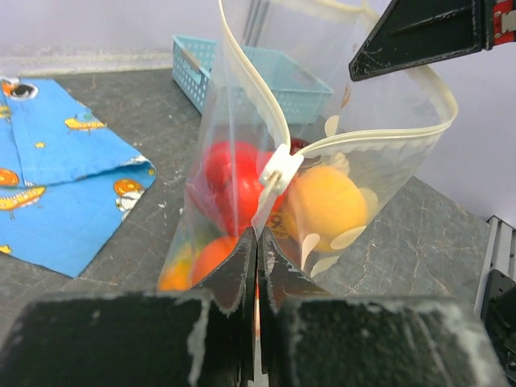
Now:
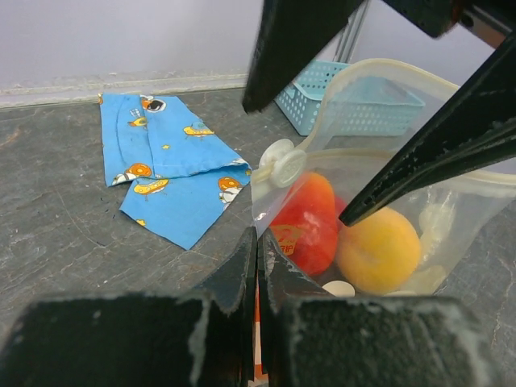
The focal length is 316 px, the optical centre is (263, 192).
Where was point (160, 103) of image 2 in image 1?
[30, 88]
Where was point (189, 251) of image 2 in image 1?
[78, 278]
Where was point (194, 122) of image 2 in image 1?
[79, 113]
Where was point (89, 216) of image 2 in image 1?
out of view
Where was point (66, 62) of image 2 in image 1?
out of view
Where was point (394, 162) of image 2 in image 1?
moved
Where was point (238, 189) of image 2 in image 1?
[139, 192]
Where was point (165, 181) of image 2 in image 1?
[41, 190]
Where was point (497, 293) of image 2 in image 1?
[407, 275]
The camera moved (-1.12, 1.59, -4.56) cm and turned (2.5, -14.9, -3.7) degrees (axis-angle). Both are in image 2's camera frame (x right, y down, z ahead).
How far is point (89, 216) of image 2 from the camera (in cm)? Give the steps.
Match in image 1: out of view, so can't triangulate
Depth ≈ 36.8 cm
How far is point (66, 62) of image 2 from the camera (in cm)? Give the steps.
Match in image 1: out of view, so can't triangulate
Depth ≈ 53.8 cm
